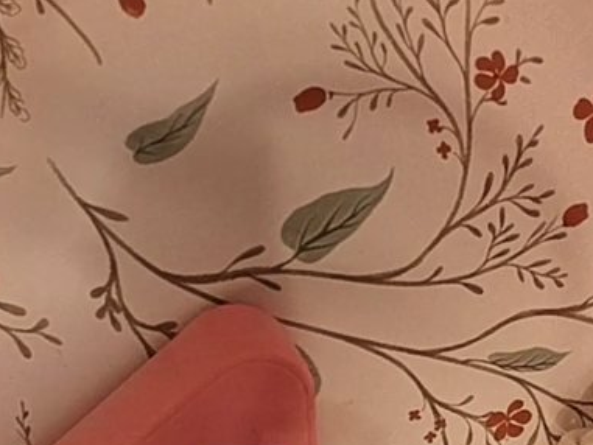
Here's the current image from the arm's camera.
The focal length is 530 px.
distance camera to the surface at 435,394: 0.147 m
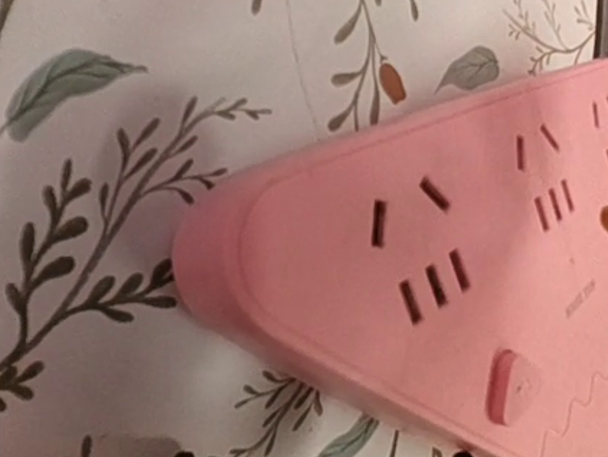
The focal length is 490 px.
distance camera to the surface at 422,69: 0.122 m
